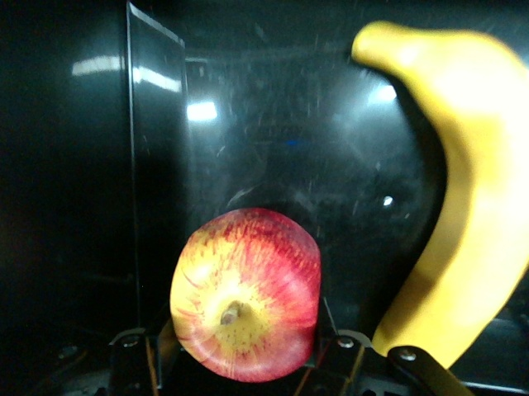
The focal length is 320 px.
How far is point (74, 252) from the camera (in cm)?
15.0
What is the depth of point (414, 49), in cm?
14.2
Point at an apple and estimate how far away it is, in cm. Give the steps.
Position in the image: (245, 293)
Edge pixels: (237, 380), (253, 207)
Span in pixels = √((253 - 237)² + (380 - 207)²) = 174 px
Physical span ≈ 7.2 cm
Depth = focal length × physical span / span in pixels = 320 × 7.2 / 174 = 13.2 cm
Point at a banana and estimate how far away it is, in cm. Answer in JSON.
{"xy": [463, 206], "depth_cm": 14.6}
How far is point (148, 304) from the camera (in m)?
0.21
